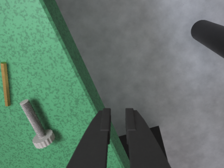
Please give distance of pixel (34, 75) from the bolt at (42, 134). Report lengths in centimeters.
Approx. 5.6 cm.
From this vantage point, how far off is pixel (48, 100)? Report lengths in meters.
Approx. 0.177 m.
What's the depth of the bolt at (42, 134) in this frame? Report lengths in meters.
Approx. 0.179 m.
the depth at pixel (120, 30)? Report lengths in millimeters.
Approx. 833 mm.
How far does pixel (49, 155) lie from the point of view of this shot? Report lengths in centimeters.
Approx. 20.6 cm.
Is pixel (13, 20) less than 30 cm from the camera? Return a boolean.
True
